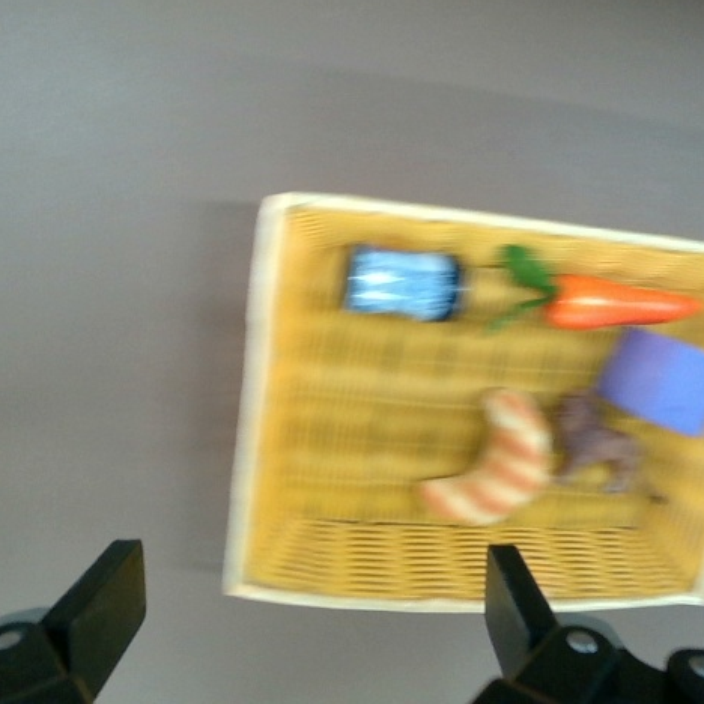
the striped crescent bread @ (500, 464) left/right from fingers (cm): right by 12.3
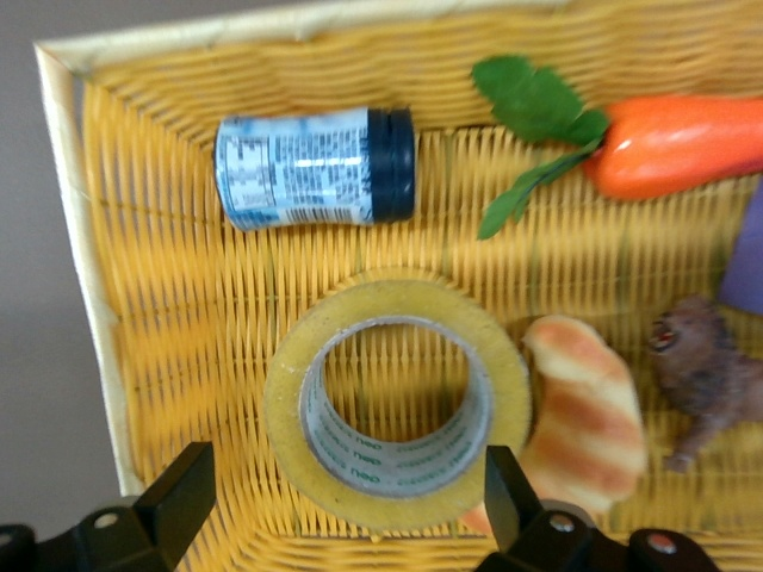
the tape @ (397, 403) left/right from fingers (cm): right by 1.9
